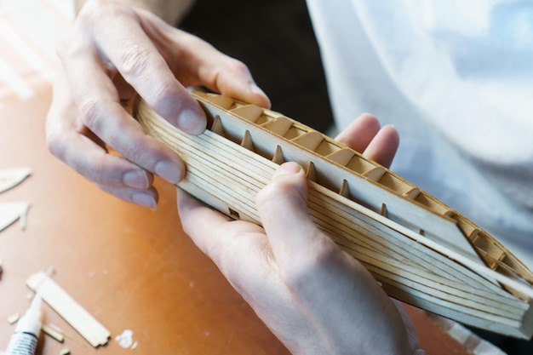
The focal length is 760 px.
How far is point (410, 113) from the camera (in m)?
0.48
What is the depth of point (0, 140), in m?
0.48
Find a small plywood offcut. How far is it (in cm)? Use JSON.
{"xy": [69, 309], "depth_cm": 39.1}
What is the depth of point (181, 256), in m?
0.42
